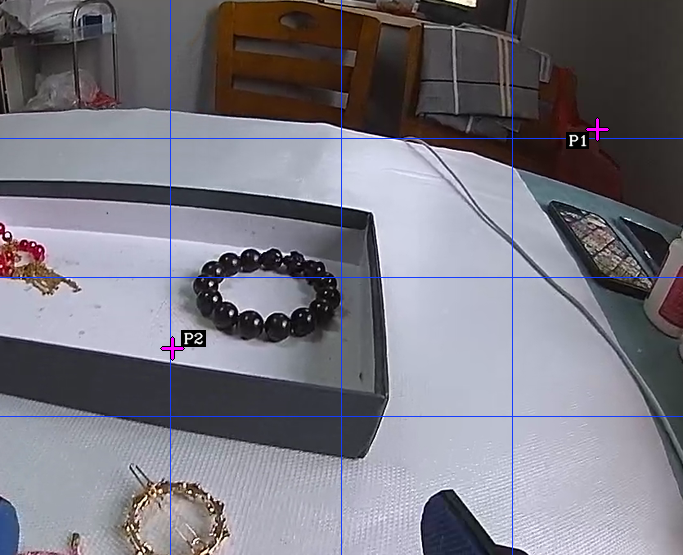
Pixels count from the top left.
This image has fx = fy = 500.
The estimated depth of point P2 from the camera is 25 cm.
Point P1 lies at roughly 114 cm from the camera.
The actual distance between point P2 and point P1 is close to 125 cm.
